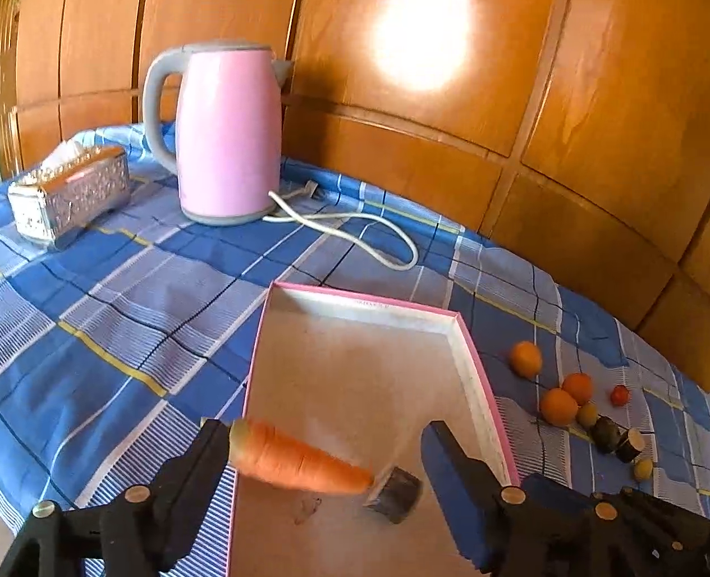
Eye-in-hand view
1. Is pixel [348, 214] more than 15 in from where the picture was taken? Reply YES or NO.
YES
2. From where this photo was taken, how far away is pixel [361, 544]? Tell me briefly.
6.5 in or so.
3. i need the depth for pixel [117, 189]
Tell me briefly.
16.1 in.
4. What's the distance from my viewpoint to pixel [489, 97]? Tell me briefly.
Around 17.0 in.
